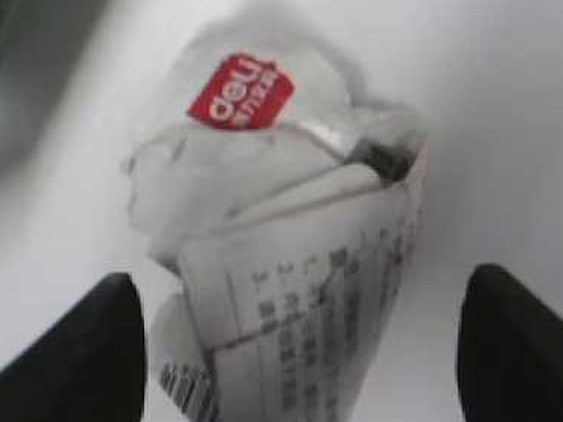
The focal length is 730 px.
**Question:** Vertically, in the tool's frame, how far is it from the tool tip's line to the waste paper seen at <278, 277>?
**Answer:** 1.4 centimetres up

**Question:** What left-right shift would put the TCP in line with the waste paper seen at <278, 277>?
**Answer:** 0.4 centimetres to the left

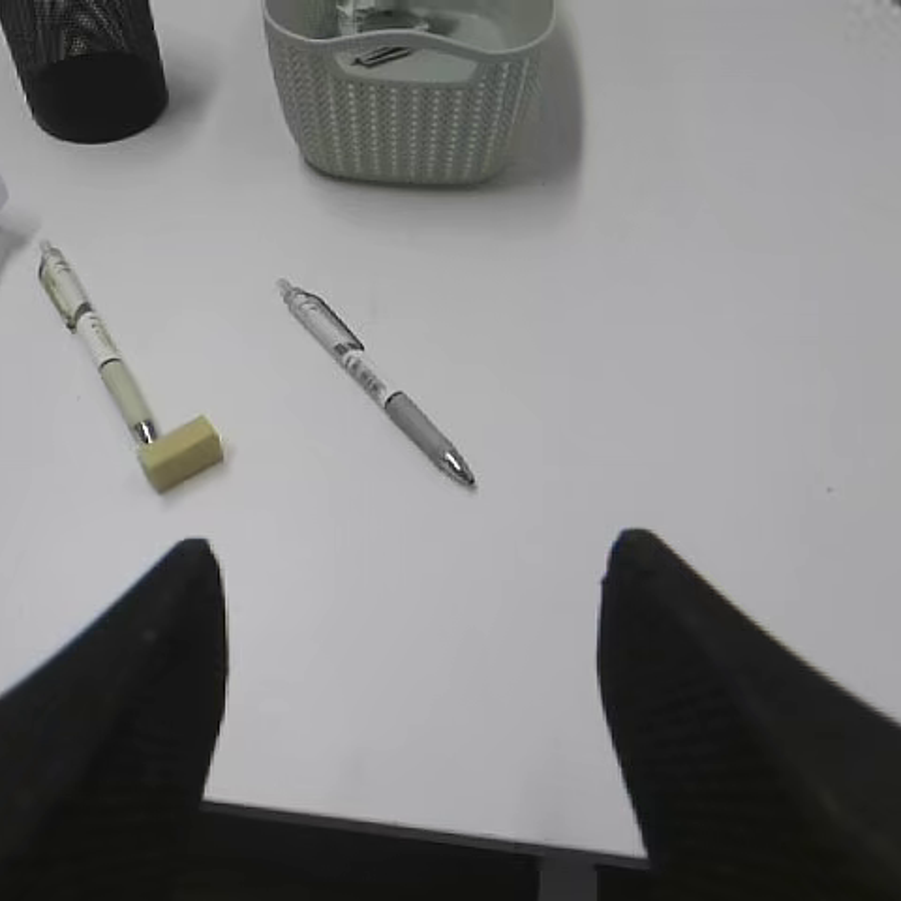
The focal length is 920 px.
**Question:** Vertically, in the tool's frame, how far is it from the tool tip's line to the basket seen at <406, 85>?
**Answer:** 3.5 centimetres up

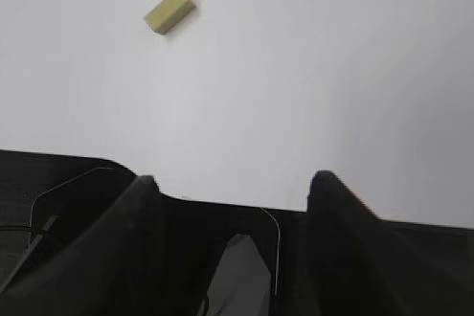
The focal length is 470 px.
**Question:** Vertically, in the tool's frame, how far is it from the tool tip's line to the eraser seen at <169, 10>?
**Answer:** 0.8 centimetres up

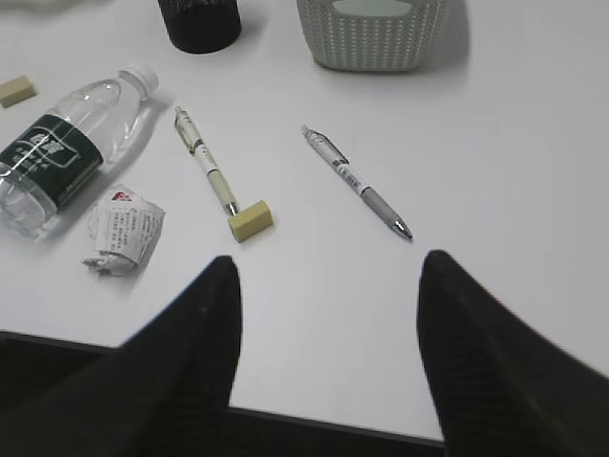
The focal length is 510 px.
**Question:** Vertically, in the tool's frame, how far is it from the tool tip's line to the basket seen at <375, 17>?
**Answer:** 2.3 centimetres up

